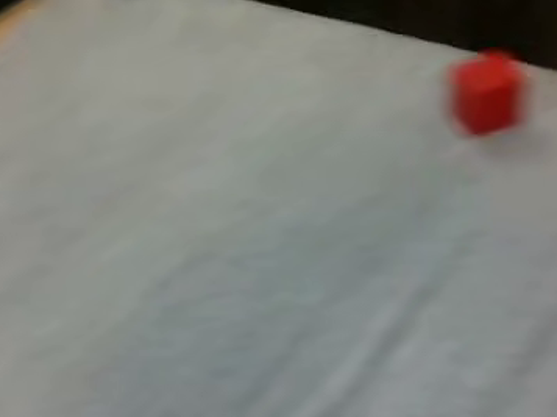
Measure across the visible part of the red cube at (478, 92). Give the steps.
True size ≈ 4.5 cm
Opposite edges: (450, 92), (525, 92)
Apparent size = 525 − 450 = 75 px
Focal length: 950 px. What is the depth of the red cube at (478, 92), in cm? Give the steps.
Depth = focal length × true size ÷ apparent size = 950 × 4.5 ÷ 75 = 57.0 cm
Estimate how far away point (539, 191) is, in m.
0.533
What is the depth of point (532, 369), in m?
0.450
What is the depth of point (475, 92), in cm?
54.4
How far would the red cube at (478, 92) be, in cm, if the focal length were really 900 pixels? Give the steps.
Depth = focal length × true size ÷ apparent size = 900 × 4.5 ÷ 75 = 54.0 cm
